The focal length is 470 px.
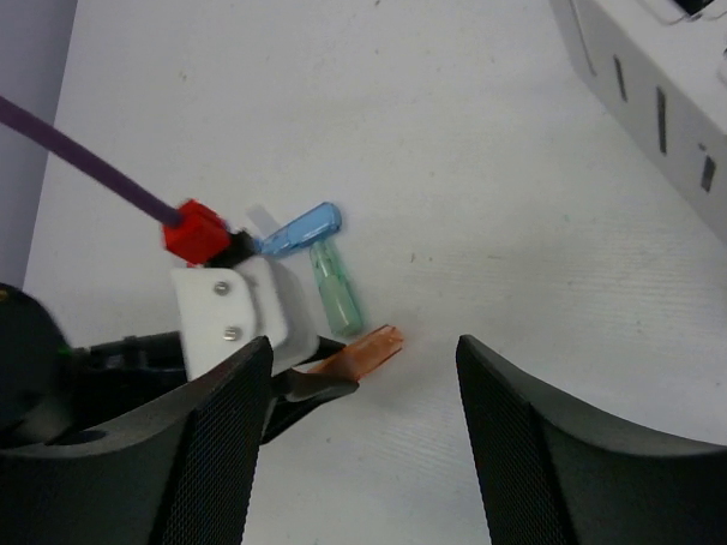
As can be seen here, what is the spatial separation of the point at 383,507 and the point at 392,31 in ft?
1.25

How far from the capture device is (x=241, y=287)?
18.1cm

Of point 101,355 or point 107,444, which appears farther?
point 101,355

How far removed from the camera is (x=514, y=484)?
0.301ft

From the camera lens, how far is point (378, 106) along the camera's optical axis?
0.40 m

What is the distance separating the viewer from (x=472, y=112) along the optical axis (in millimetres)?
349

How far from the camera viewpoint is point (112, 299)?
56.7cm

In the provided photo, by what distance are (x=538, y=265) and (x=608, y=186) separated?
6.5 cm

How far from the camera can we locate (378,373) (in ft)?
1.19

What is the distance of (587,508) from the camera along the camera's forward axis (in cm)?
6.1

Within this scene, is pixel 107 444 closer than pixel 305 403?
Yes

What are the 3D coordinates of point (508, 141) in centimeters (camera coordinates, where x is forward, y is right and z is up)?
(33.2, 10.2, 9.3)

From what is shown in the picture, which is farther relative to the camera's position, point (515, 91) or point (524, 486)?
point (515, 91)

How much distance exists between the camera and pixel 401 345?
1.149 feet

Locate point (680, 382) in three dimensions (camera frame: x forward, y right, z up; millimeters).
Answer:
(259, 178, -62)

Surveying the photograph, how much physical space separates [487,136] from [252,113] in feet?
0.82

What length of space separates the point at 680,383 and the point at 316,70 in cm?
37.9

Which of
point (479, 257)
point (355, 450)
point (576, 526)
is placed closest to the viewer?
point (576, 526)

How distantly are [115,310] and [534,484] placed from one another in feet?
1.90

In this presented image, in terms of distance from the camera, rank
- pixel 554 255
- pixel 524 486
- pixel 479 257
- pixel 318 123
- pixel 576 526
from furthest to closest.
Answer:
pixel 318 123 > pixel 479 257 > pixel 554 255 > pixel 524 486 > pixel 576 526

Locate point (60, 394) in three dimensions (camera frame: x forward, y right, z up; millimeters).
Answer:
(160, -103, -42)

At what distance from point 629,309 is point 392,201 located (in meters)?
0.18

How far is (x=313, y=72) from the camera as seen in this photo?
44.0cm
